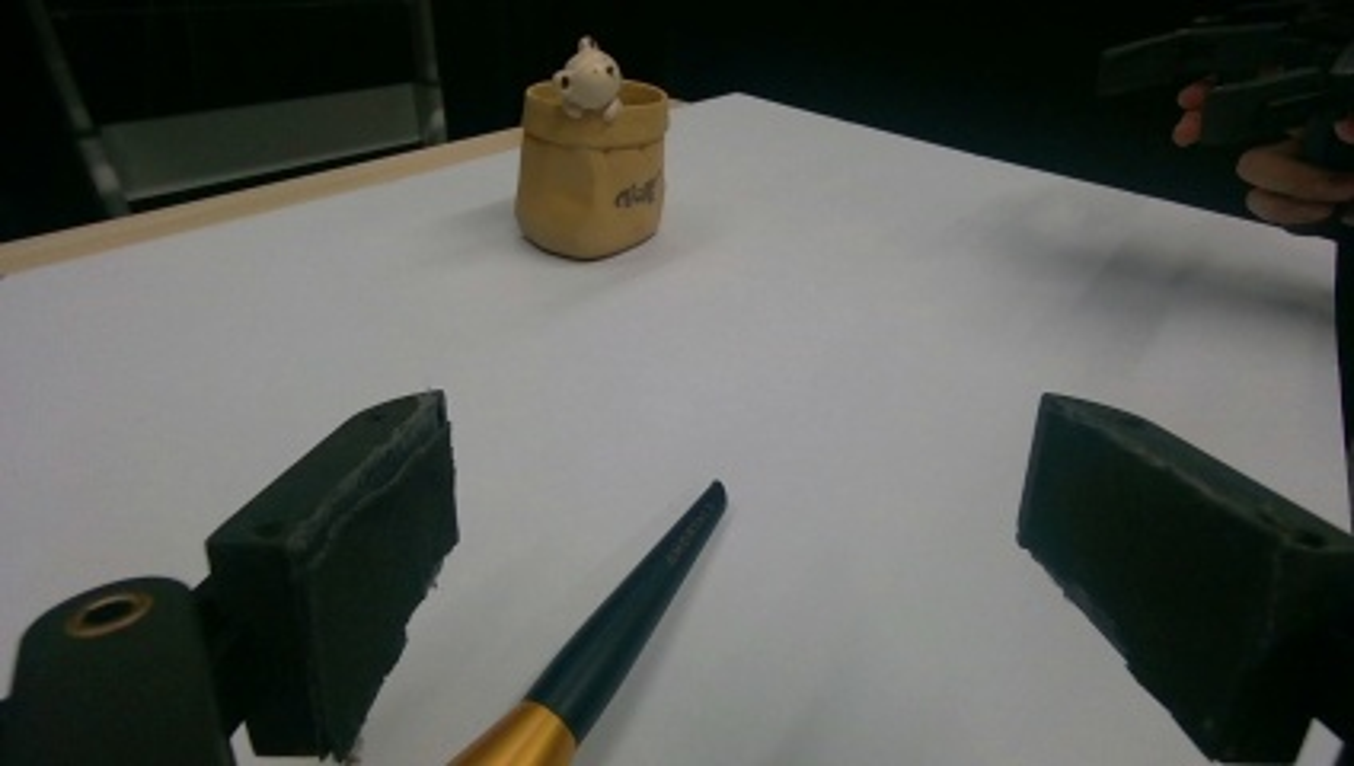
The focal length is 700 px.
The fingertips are 9.7 centimeters off the table.
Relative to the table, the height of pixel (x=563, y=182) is 4.1 centimeters.
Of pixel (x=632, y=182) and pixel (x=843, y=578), pixel (x=843, y=578) is lower.
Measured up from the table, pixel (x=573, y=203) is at 3.2 centimeters.
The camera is 16.9 centimeters above the table.
